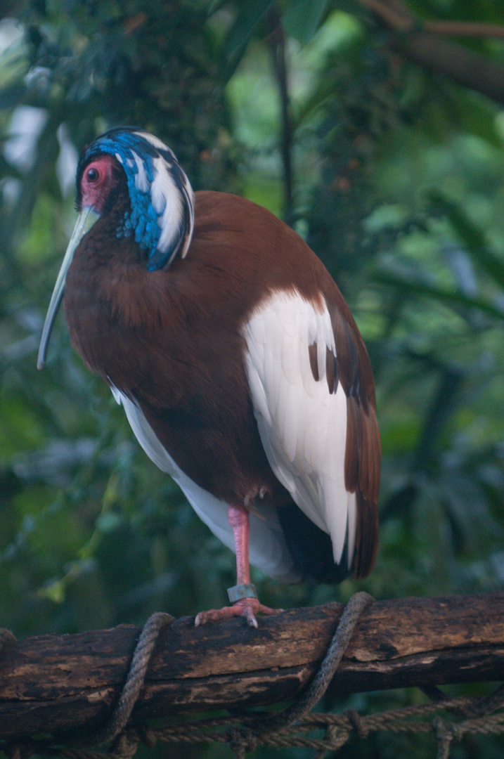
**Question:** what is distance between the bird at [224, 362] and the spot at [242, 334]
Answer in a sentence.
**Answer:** The actual distance between the bird at [224, 362] and the spot at [242, 334] is close to 0.029 m.

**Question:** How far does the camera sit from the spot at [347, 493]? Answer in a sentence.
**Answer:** The scene depth at the spot at [347, 493] is 0.902 m.

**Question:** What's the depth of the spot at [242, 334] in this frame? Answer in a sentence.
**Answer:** The range from the camera to the spot at [242, 334] is 0.802 m.

